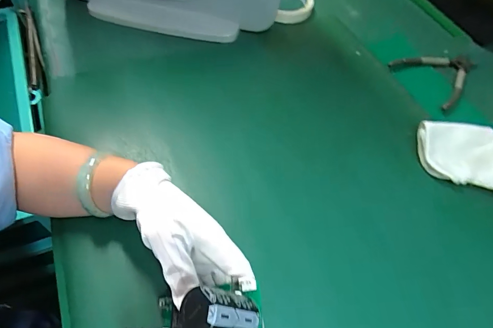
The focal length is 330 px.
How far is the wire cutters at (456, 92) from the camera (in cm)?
51.0
